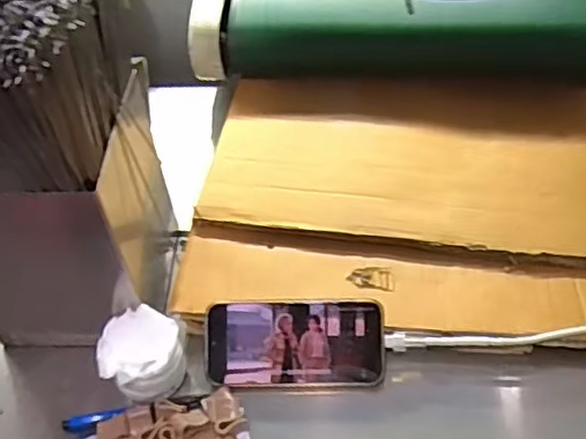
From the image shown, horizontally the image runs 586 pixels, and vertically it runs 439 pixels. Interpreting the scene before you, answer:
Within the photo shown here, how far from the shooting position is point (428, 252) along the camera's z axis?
65.4 cm

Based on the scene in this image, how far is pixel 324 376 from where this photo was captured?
590 millimetres

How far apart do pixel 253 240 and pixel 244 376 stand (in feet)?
0.471

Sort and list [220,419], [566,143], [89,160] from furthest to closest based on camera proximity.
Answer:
1. [566,143]
2. [220,419]
3. [89,160]

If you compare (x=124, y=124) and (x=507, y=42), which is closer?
(x=124, y=124)

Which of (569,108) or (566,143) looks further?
(569,108)

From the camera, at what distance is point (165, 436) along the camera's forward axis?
0.545 metres

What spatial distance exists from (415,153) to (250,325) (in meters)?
0.246

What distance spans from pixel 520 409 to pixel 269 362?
22.3cm

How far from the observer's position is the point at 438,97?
85.0 centimetres

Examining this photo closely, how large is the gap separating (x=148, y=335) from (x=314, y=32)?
1.383 feet

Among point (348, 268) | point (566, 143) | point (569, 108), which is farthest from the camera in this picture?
point (569, 108)

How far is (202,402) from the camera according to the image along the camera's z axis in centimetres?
58.0

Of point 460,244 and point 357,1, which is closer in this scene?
point 460,244

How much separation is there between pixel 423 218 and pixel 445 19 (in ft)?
0.851

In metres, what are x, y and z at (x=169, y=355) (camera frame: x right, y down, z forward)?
(-0.104, 0.114, 0.562)

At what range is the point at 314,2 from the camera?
798mm

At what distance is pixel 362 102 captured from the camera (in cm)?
85.9

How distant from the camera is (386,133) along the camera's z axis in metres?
0.691

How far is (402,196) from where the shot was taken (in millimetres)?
667

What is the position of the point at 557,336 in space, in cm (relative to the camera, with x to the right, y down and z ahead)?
(23.1, 10.3, 57.9)

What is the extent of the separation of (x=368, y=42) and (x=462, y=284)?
33.7 cm

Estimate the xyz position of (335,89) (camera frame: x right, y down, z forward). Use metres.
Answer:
(0.054, -0.165, 0.854)
